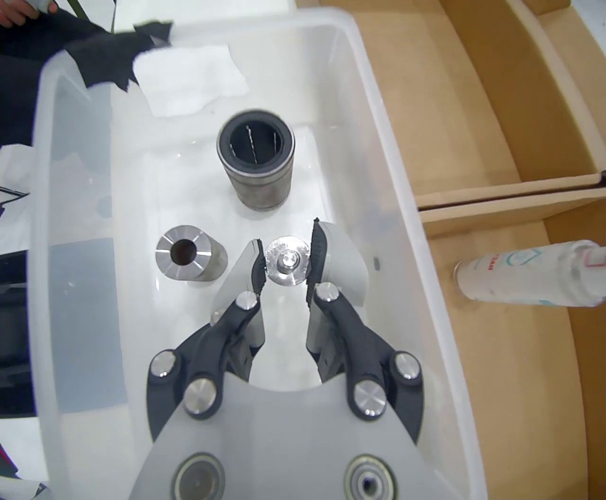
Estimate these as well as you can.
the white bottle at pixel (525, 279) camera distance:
13.7 cm.
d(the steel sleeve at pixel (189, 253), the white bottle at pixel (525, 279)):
22.8 cm.
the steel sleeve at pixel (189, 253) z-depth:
16.0 cm.
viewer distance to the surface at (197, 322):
19.1 cm.
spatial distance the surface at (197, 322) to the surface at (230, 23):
21.6 cm.
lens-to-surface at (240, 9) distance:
26.0 cm.
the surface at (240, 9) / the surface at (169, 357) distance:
37.1 cm.
